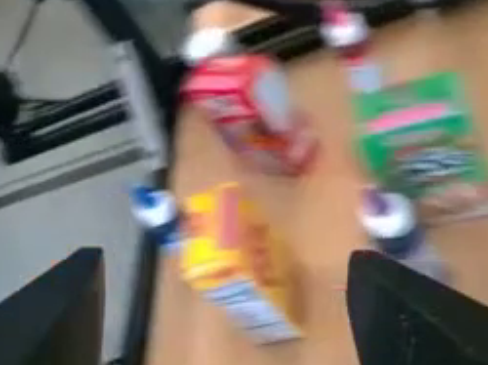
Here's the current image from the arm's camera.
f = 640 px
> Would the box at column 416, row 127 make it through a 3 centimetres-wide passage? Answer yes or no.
No
